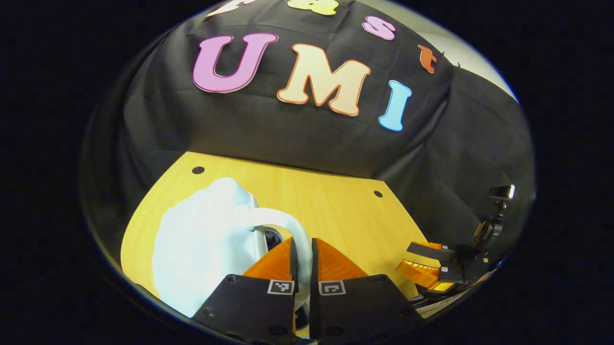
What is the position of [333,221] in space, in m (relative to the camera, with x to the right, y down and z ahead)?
(0.096, 0.187, 0.514)

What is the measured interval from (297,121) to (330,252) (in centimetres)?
58.1

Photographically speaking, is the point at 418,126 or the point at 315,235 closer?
the point at 315,235

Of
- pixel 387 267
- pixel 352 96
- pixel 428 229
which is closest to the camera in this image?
pixel 387 267

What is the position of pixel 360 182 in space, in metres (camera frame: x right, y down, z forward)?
(0.296, 0.050, 0.802)

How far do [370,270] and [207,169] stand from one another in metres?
0.74

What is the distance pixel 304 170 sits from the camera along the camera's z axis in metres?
0.76

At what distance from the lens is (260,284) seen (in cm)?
6.1

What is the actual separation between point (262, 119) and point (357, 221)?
23.25 inches

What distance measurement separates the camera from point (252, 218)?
15.1 centimetres

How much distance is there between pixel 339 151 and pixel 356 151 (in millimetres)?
89

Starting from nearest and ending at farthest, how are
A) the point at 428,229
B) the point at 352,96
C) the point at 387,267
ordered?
the point at 387,267, the point at 352,96, the point at 428,229

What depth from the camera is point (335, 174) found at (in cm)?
80.2

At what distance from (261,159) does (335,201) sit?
1.292 feet

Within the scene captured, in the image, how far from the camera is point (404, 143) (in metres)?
0.71

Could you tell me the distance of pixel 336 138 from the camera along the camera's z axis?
65.8 cm

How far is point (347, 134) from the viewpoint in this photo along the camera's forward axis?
2.137 feet

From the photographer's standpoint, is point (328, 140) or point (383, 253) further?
point (328, 140)

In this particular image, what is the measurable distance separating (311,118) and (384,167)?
0.54m

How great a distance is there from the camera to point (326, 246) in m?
0.12

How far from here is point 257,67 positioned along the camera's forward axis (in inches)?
16.22

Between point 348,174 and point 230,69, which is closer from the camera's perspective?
point 230,69

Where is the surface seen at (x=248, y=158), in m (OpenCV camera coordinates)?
(-0.271, -0.087, 0.677)
